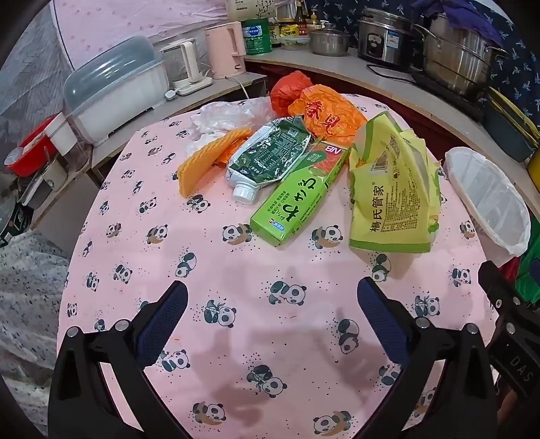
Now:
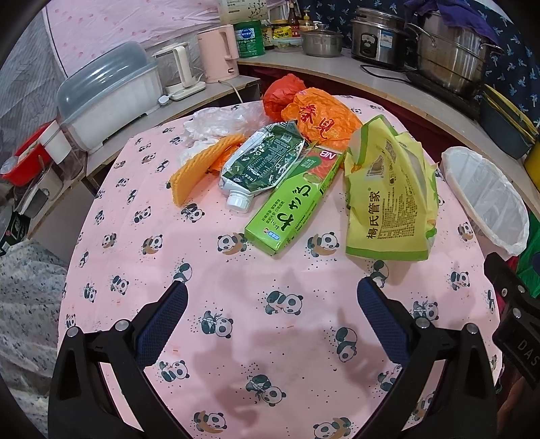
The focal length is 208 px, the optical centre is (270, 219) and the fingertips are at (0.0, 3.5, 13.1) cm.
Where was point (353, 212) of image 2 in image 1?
[357, 206]
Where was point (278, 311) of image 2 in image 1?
[282, 301]
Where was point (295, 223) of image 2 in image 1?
[300, 215]
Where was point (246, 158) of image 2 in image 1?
[253, 151]
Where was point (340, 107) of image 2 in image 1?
[345, 104]
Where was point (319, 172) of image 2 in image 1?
[325, 166]
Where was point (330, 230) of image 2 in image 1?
[334, 223]
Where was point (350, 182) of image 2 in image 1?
[354, 177]
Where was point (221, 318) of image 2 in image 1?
[224, 308]
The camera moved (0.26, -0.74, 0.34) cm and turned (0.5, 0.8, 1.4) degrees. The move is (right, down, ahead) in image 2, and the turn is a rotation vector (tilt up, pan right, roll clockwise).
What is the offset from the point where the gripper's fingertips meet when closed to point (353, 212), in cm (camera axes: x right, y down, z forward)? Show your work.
Match in image 1: (357, 206)
Lens distortion: small
Corrected for the turn = (357, 206) rotated by (-0.5, -0.8, -1.4) degrees = (353, 206)
Parallax in y = 206 − 212 = -6 px, too small to triangulate
Depth ≈ 21.8 cm
Right of the camera ≈ 9.1 cm
Down from the camera ≈ -0.7 cm
Offset = (right, down, depth) − fingertips = (9.1, -0.7, 21.8) − (0.0, 3.5, 13.1) = (9.1, -4.2, 8.7) cm
Between the fingers? no
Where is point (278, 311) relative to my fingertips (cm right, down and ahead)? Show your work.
Match in image 1: (282, 301)
Lens distortion: small
Corrected for the turn = (282, 301) rotated by (-0.5, -0.8, -1.4) degrees = (281, 303)
Parallax in y = 303 − 311 = -8 px, too small to triangulate
Depth ≈ 18.5 cm
Right of the camera ≈ 0.8 cm
Down from the camera ≈ 8.8 cm
Offset = (right, down, depth) − fingertips = (0.8, 8.8, 18.5) − (0.0, 3.5, 13.1) = (0.8, 5.3, 5.4) cm
Between the fingers? no
